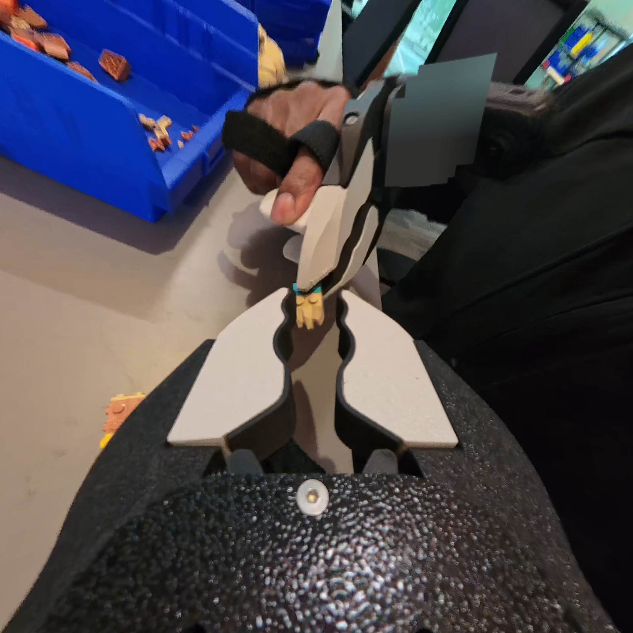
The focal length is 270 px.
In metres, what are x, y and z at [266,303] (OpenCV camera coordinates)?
(-0.021, -0.005, 0.113)

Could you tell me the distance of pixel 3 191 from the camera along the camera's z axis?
192 mm

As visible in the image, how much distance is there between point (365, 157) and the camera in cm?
14.8

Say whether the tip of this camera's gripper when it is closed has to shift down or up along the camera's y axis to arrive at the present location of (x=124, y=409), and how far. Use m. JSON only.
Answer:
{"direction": "down", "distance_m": 0.060}

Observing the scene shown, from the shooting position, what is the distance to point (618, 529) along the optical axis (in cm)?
14.1

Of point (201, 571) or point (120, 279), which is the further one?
point (120, 279)

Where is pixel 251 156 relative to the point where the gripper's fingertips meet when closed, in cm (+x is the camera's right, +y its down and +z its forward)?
(-3.7, -8.2, 1.2)

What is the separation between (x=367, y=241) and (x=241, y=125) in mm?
103

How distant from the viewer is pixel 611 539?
0.142m

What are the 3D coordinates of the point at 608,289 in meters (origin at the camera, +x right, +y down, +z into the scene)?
(0.183, -0.017, 0.167)

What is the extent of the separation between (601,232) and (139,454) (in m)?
0.276

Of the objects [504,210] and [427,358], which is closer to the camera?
[427,358]

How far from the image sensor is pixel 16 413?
5.69 inches

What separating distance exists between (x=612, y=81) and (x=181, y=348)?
0.405 metres

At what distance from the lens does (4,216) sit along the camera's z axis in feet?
0.610

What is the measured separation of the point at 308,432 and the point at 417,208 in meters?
0.358

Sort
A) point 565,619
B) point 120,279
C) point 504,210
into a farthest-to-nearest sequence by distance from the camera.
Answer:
point 504,210
point 120,279
point 565,619

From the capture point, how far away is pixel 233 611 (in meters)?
0.037

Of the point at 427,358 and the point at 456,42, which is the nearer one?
the point at 427,358

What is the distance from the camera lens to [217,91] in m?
0.299

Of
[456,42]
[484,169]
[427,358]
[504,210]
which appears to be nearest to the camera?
[427,358]

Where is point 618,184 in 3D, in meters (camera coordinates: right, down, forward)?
(0.210, -0.092, 0.184)

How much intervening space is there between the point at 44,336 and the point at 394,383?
211mm

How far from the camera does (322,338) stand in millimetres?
247

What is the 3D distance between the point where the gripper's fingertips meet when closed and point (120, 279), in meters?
0.156

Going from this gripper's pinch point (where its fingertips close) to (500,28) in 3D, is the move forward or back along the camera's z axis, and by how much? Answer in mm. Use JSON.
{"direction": "forward", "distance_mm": 417}

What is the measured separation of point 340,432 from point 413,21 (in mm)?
5371
